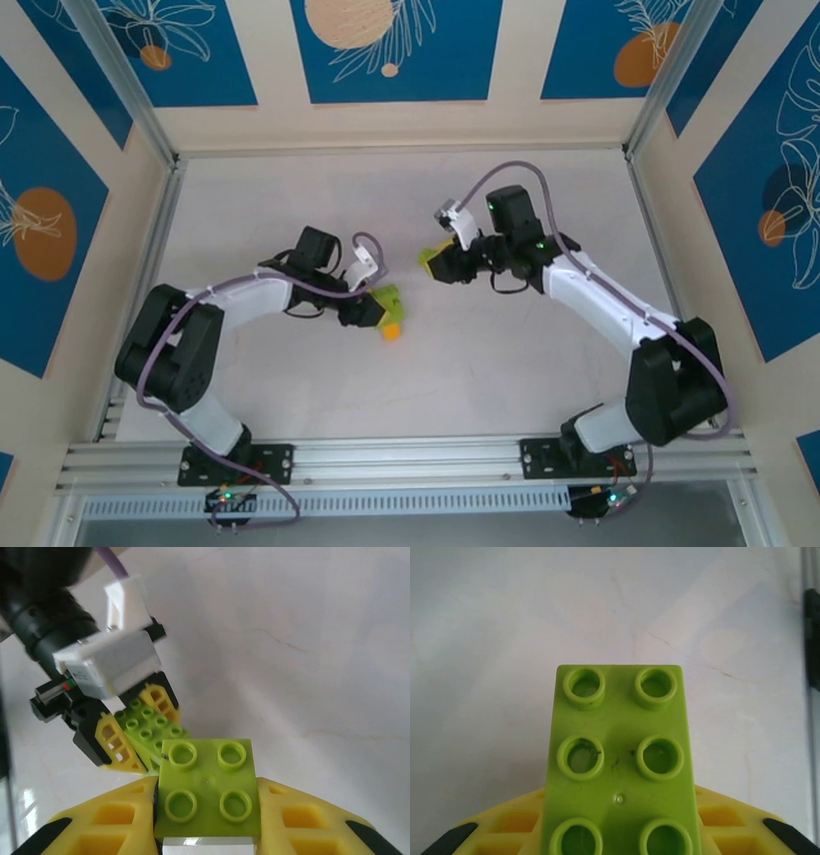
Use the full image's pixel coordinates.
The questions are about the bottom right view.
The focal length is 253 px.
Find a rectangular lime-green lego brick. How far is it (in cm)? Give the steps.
Location: (620, 759)
Endpoints: (548, 760), (691, 760)
Apparent size = 691 - 548 = 143 px
Real size ~ 3.2 cm
Depth = focal length * real size / apparent size = 253 * 3.2 / 143 = 5.7 cm
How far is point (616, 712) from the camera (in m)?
0.061
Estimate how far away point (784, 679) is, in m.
0.296
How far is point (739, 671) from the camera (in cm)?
26.2
